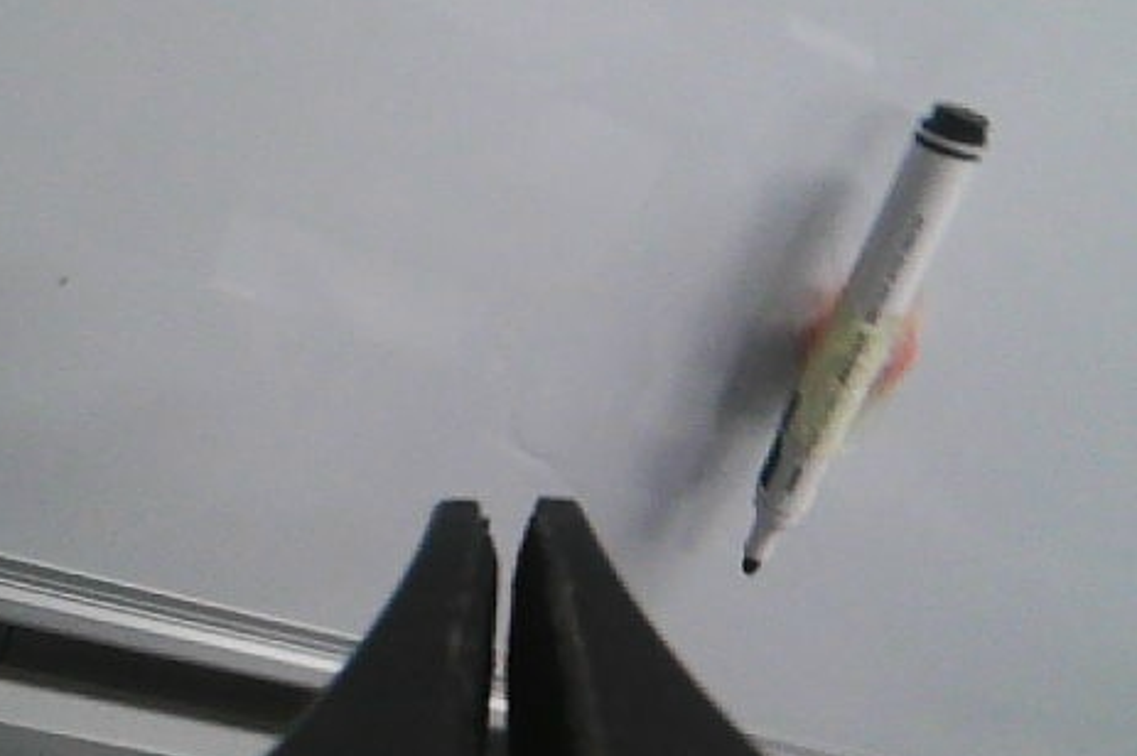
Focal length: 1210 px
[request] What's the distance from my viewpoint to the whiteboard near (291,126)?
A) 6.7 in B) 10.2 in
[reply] B)
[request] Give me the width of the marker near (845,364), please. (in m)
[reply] 0.016 m.
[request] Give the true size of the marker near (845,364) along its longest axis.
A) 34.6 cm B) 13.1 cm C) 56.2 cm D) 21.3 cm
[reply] B)
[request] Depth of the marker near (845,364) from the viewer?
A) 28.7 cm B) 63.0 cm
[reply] A)
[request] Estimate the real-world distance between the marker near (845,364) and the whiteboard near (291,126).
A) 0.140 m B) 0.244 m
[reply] A)
